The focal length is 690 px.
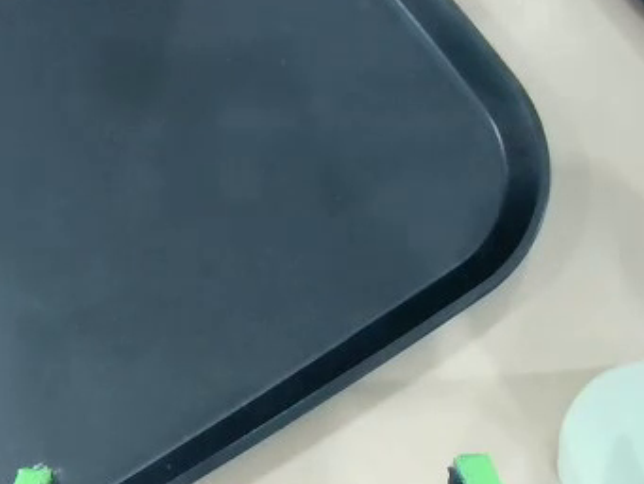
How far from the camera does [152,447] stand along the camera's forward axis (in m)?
0.242

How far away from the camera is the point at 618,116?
0.270m

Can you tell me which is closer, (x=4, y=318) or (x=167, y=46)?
(x=4, y=318)

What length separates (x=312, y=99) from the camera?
268mm

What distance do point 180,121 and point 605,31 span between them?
0.188 m

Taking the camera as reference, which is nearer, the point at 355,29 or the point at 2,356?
the point at 2,356

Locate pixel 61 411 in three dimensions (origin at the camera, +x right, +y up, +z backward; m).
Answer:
(-0.100, -0.065, -0.245)

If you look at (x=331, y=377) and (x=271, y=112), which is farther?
(x=271, y=112)

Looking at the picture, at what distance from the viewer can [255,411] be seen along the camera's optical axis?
9.55 inches

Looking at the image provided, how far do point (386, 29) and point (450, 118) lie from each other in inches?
1.81

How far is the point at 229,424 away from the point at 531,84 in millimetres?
182

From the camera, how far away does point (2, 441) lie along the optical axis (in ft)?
0.795

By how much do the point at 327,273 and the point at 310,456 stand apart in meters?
0.068

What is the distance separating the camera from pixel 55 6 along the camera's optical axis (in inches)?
10.97

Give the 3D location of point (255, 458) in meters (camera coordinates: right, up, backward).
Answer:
(-0.024, -0.080, -0.245)

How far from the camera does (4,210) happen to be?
26.1 cm

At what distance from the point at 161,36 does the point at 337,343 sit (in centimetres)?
14.5

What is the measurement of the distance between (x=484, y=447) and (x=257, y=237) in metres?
0.117

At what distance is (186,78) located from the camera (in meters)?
0.270

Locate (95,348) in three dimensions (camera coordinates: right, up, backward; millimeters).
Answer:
(-86, -40, -249)

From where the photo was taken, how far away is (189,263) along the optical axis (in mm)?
256
